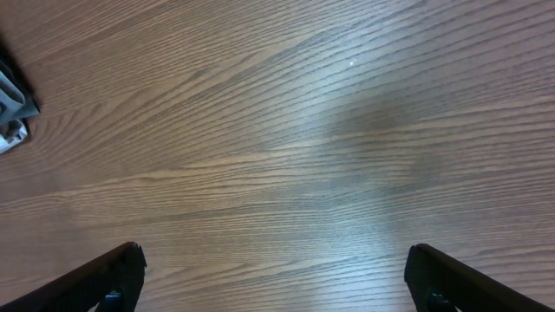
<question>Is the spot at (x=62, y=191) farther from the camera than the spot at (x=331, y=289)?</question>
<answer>Yes.</answer>
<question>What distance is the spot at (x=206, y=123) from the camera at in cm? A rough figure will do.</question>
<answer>~38 centimeters.</answer>
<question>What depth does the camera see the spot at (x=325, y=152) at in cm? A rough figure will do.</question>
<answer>~35 centimeters.</answer>
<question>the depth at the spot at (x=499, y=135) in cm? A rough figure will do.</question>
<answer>~29 centimeters.</answer>
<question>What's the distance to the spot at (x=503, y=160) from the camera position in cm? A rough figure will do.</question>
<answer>~30 centimeters.</answer>
